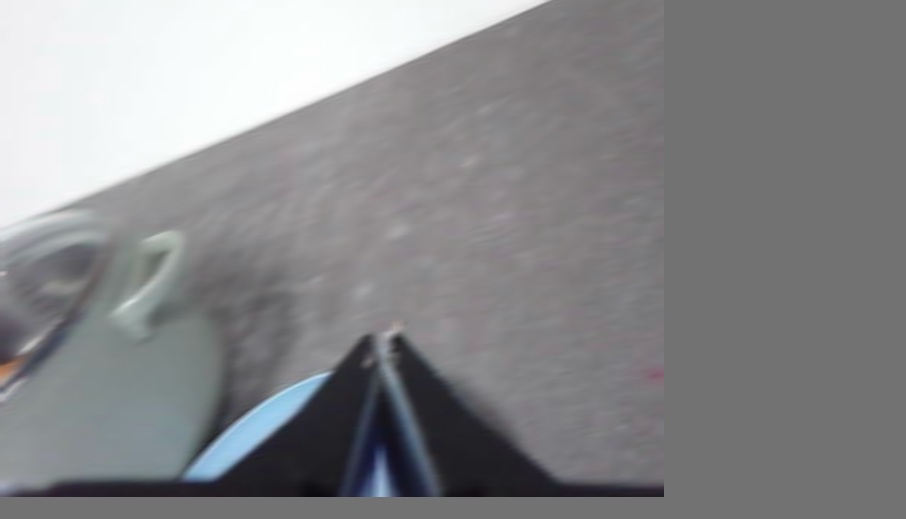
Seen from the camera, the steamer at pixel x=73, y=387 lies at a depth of 34.2 centimeters.
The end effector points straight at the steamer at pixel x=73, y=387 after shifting 15.5 centimeters left and 12.9 centimeters down.
